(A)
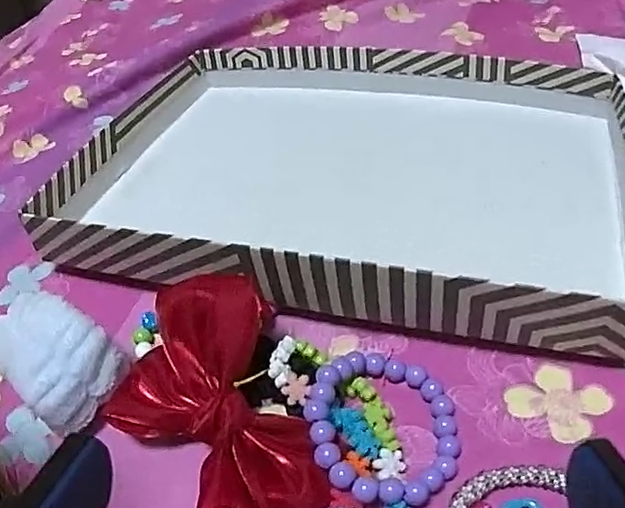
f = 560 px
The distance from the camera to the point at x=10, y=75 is sixty-two centimetres.
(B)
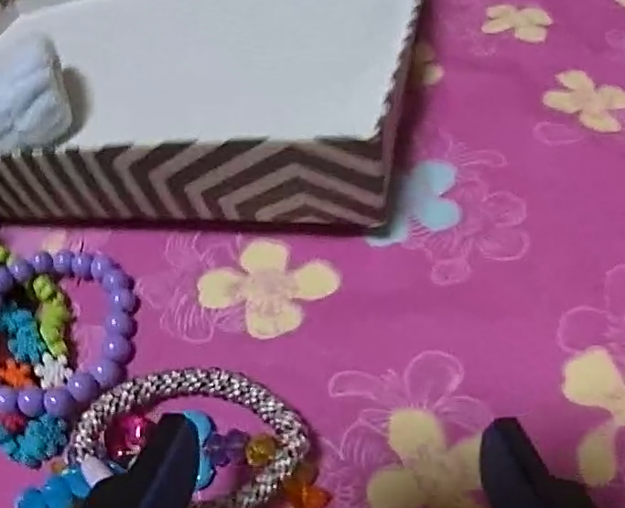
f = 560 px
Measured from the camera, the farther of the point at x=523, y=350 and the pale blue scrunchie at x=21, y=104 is the pale blue scrunchie at x=21, y=104.
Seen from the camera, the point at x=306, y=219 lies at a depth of eighteen centimetres.
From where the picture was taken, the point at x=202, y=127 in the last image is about twenty-four centimetres away.
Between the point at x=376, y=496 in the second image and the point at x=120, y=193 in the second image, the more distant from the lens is the point at x=120, y=193 in the second image.
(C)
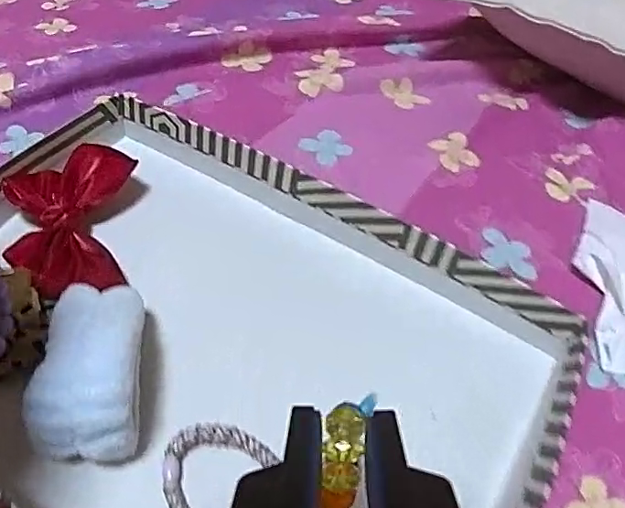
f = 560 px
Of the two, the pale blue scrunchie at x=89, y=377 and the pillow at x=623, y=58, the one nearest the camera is the pale blue scrunchie.
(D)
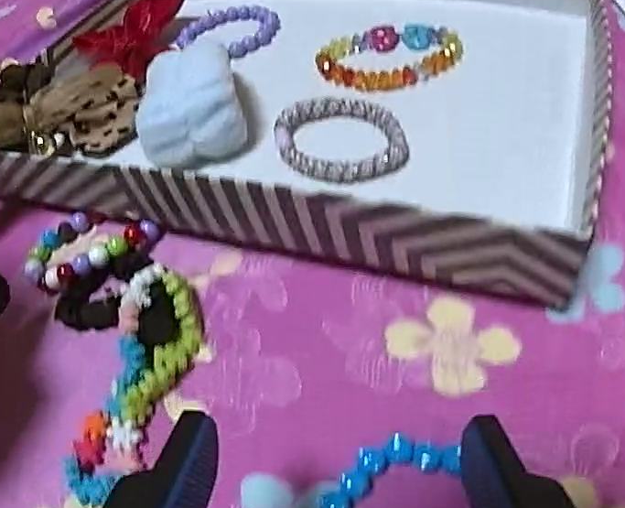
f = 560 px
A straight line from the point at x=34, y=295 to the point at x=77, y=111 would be ten centimetres long.
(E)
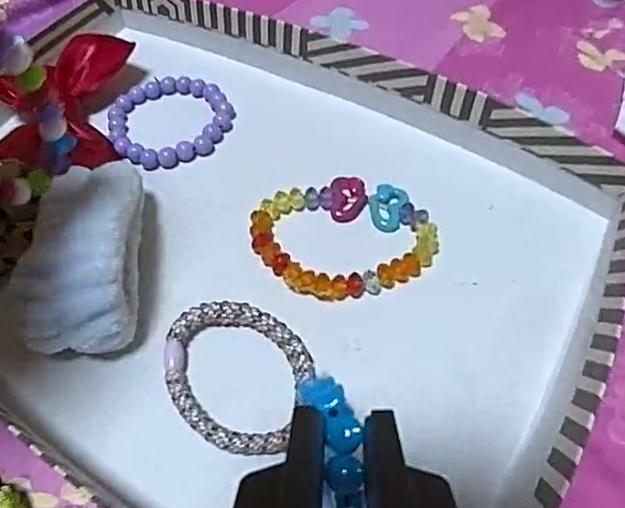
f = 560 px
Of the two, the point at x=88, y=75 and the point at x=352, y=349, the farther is the point at x=88, y=75.
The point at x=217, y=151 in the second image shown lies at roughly sixteen centimetres from the camera.
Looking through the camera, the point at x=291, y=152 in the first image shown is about thirty-seven centimetres away.
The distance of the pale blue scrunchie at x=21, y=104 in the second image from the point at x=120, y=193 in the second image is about nine centimetres.
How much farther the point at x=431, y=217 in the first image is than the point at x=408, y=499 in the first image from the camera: twelve centimetres.
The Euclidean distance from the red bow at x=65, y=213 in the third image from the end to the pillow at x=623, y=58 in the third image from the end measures forty-three centimetres.
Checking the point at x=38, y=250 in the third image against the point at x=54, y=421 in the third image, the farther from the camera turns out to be the point at x=38, y=250 in the third image.
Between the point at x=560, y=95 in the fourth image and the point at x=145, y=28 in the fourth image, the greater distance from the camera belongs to the point at x=145, y=28 in the fourth image.
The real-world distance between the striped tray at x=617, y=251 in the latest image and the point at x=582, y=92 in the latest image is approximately fifteen centimetres.
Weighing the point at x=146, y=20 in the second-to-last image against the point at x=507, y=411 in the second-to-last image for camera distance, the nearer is the point at x=507, y=411 in the second-to-last image.
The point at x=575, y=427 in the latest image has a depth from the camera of sixteen centimetres.
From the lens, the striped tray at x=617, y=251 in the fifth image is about twenty-one centimetres away.
